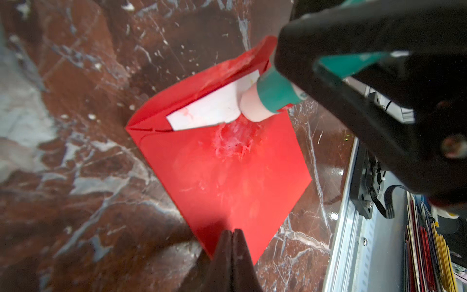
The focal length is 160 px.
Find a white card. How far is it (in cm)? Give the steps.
Location: (212, 106)
Endpoints: (211, 92), (226, 122)
Size in pixels = √((226 − 211)² + (122 − 92)²) = 34 px
True size ≈ 1.9 cm
Depth = focal length × true size ÷ size in pixels = 160 × 1.9 ÷ 34 = 8.9 cm
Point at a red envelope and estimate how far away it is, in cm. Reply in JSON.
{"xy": [228, 164], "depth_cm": 10.1}
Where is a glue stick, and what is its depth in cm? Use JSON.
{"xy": [270, 97], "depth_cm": 8.6}
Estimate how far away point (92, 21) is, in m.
0.07
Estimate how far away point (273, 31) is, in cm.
13.9
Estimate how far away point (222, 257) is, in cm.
7.2
